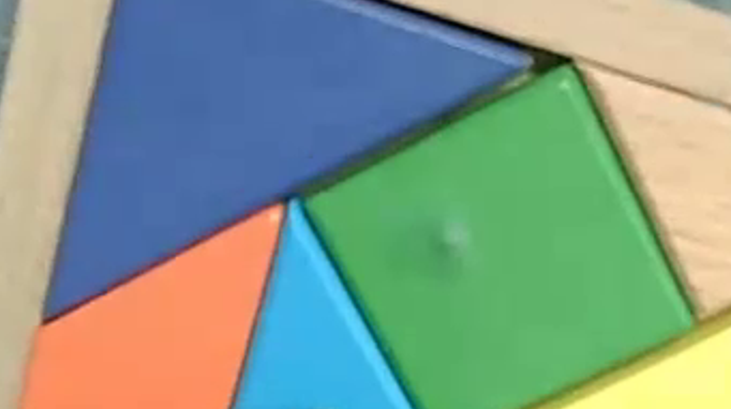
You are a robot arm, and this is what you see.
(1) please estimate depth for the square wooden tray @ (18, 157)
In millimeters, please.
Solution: 113 millimeters.
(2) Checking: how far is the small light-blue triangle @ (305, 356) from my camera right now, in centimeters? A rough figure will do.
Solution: 12 centimeters.
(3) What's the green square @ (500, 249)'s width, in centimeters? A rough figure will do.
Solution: 3 centimeters.
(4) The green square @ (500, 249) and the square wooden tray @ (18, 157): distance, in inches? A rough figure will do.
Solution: 2 inches.
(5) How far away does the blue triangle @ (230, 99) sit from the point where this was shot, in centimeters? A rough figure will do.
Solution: 11 centimeters.
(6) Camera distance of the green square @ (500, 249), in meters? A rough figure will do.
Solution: 0.11 meters.
